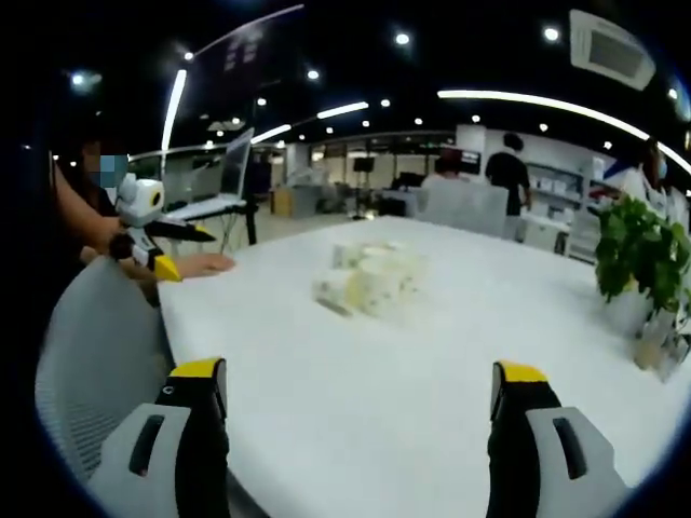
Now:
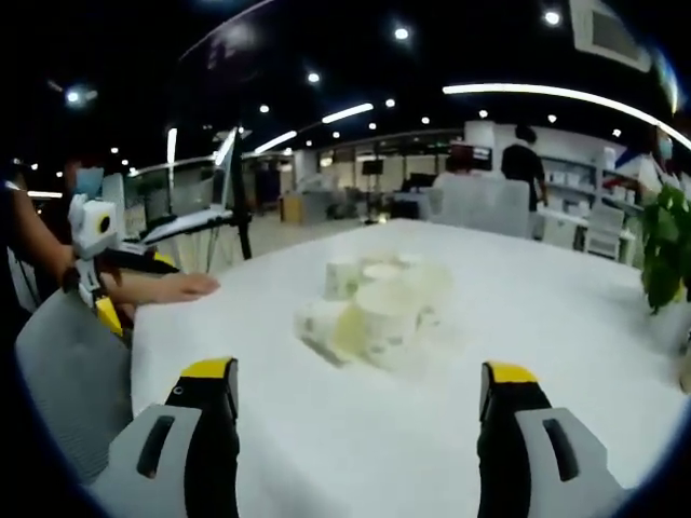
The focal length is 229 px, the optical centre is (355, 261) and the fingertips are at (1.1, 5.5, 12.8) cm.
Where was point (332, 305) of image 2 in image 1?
[341, 273]
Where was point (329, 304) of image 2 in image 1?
[339, 272]
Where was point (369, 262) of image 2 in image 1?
[367, 245]
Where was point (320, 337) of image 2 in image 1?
[332, 295]
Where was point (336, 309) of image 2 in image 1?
[346, 274]
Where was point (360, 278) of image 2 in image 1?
[360, 256]
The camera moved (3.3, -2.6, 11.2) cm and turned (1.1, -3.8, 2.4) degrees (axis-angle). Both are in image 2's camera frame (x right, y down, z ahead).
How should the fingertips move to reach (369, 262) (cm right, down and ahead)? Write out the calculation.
Same point in image 1: (367, 245)
Lens distortion: small
With the camera's turn undone = (367, 245) rotated by (-1.1, 3.8, -2.4) degrees = (382, 249)
Parallax in x = 382 - 369 = 13 px
Pixels from centre = 382 - 355 = 27 px
Depth = (focal length · move right - pixels from centre · move ahead) / parallax = (229 · 3.3 - 27 · 11.2) / 13 = (755.7 - 302.4) / 13 = 453.3 / 13 = 34.9 cm
Right of the camera = (x - centre x) · depth / focal length = (369 - 355) · 34.9 / 229 = 2.1 cm
Down from the camera = (y - centre y) · depth / focal length = (262 - 261) · 34.9 / 229 = 0.2 cm
From the fingertips = (right, down, depth) - fingertips = (2.1, 0.2, 34.9) - (1.1, 5.5, 12.8) = (1.0, -5.3, 22.1) cm
If I closed now, would that point be between the fingertips? no
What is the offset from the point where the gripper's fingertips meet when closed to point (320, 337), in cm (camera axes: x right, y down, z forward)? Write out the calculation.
Same point in image 1: (332, 295)
Lens distortion: too large to triangulate
Estimated depth ≈ 25.3 cm
Right of the camera ≈ -4.1 cm
Down from the camera ≈ 8.8 cm
From the fingertips = (right, down, depth) - fingertips = (-4.1, 8.8, 25.3) - (1.1, 5.5, 12.8) = (-5.2, 3.3, 12.5) cm
If I closed now, would that point be between the fingertips? no
